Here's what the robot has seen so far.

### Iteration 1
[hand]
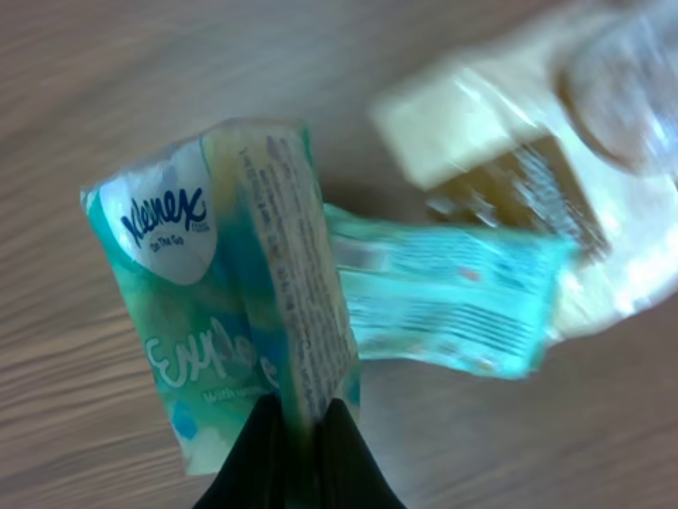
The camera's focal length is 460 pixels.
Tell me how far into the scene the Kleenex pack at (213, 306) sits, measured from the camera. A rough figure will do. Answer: 9 centimetres
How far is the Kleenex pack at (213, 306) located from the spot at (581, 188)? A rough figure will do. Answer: 20 centimetres
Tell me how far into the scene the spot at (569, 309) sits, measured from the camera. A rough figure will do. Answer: 25 centimetres

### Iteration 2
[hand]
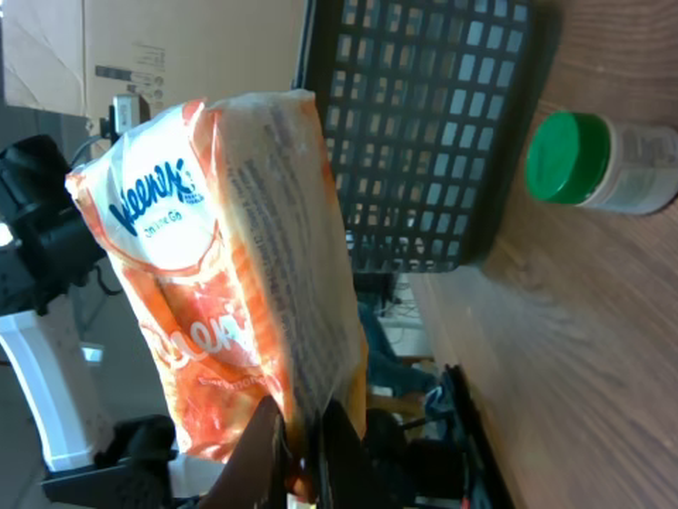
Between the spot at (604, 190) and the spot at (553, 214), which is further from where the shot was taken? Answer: the spot at (553, 214)
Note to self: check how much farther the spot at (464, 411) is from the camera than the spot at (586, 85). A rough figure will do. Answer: 13 centimetres
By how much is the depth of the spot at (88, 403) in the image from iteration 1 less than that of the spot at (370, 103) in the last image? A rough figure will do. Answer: 25 centimetres
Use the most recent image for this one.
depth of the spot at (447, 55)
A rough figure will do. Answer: 50 centimetres

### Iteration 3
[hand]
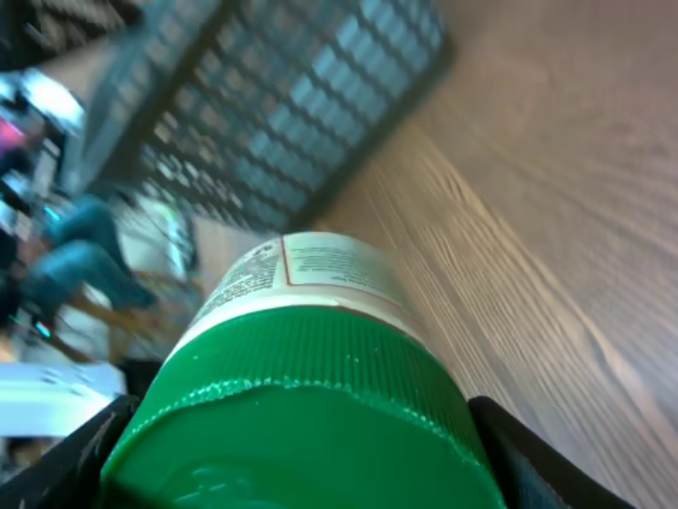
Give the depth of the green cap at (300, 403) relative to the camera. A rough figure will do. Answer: 7 centimetres
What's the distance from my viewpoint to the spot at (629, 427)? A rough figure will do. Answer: 31 centimetres

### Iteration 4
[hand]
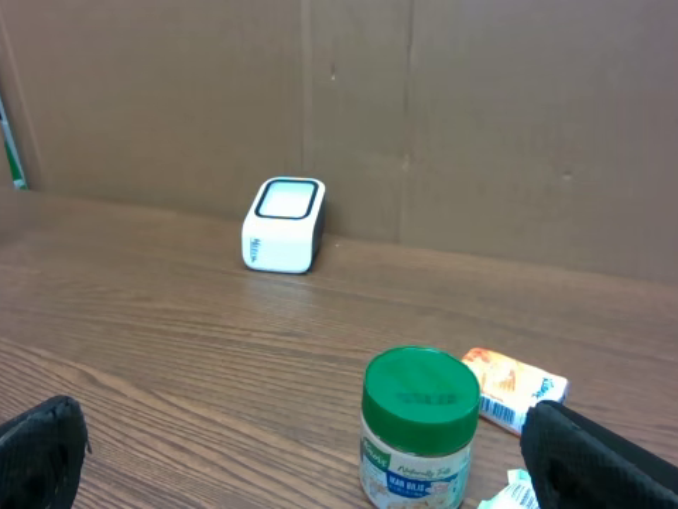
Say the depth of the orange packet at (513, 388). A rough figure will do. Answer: 35 centimetres
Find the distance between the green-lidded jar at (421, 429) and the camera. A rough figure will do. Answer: 24 centimetres
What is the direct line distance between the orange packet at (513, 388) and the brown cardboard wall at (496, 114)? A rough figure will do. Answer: 33 centimetres
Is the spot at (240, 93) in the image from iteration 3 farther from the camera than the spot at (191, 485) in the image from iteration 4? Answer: yes
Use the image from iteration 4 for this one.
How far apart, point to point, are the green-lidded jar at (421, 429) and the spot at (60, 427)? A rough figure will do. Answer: 19 centimetres
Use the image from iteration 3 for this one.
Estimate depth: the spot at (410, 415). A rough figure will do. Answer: 7 centimetres
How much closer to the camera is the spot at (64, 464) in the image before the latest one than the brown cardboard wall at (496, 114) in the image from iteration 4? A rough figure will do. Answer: 48 centimetres
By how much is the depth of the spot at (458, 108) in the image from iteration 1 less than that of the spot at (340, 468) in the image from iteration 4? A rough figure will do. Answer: 8 centimetres
